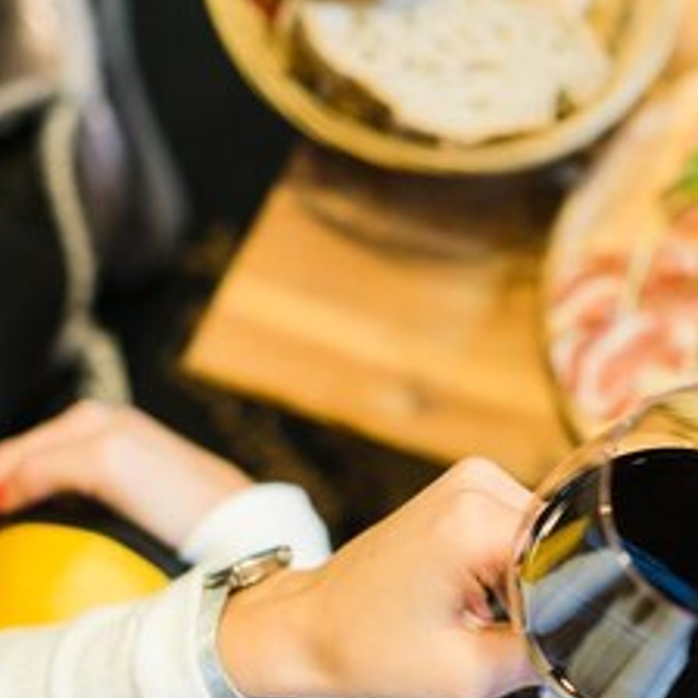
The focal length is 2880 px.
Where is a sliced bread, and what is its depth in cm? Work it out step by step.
Pixel: (456, 57)
Edges: (297, 35), (609, 73)
Apparent size = sqrt((609 - 297)^2 + (73 - 35)^2) = 314 px
Physical size: about 12.5 cm
Depth = focal length * physical size / apparent size = 2880 * 12.5 / 314 = 114.6 cm
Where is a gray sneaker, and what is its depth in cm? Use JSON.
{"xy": [38, 85], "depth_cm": 134.8}
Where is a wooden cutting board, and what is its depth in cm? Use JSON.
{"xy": [472, 253], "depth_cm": 121.1}
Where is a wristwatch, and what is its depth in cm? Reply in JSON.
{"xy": [210, 631], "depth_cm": 94.3}
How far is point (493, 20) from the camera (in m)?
1.165
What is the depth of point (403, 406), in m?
1.189
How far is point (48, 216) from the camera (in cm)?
132.6
